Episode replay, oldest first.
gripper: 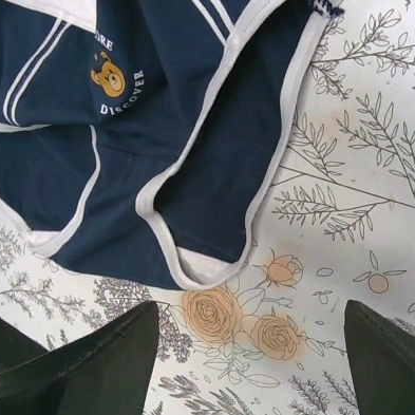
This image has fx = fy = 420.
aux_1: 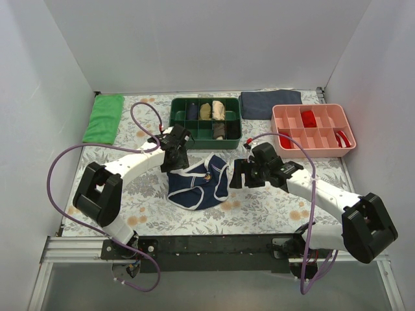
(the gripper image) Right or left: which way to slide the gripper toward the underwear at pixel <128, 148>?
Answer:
Going by the photo, left.
